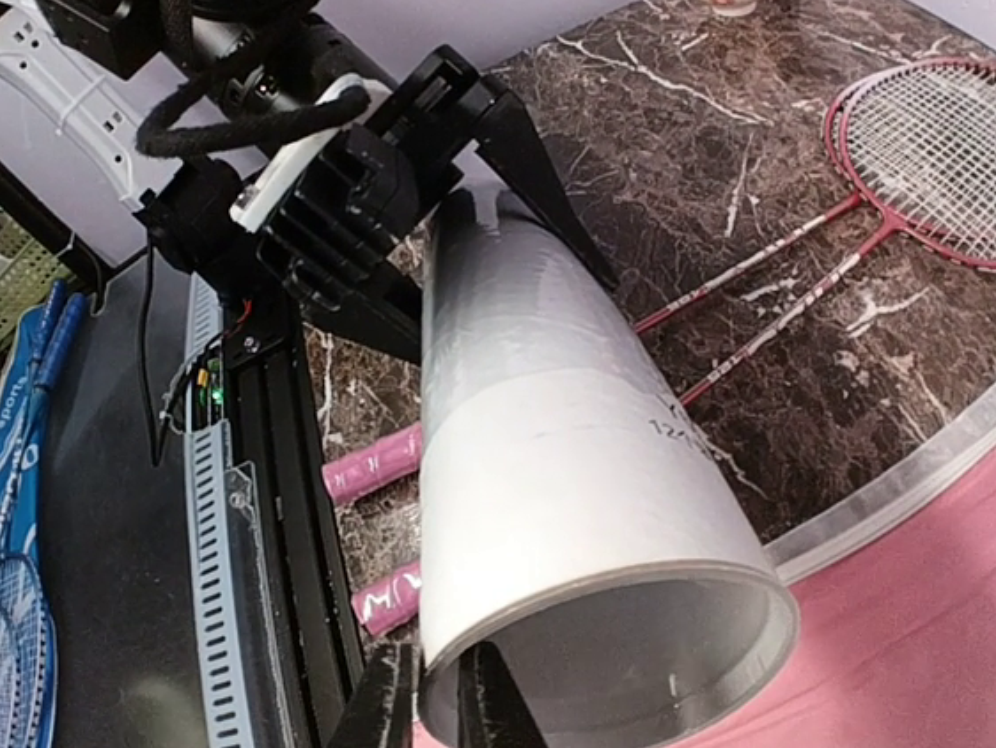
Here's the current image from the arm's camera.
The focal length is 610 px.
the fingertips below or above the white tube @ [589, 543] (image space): Below
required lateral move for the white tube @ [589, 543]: Right
